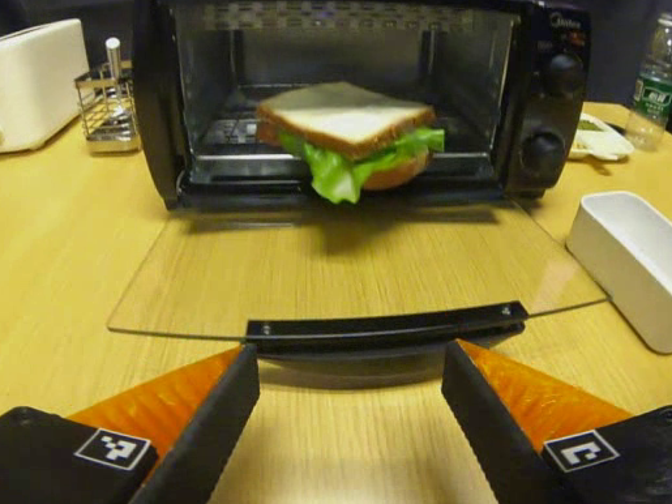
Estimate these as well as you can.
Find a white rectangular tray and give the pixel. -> (x=651, y=270)
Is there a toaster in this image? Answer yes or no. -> yes
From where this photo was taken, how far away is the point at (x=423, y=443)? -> Estimated at 0.173 m.
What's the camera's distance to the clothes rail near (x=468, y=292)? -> There isn't a clothes rail in this view.
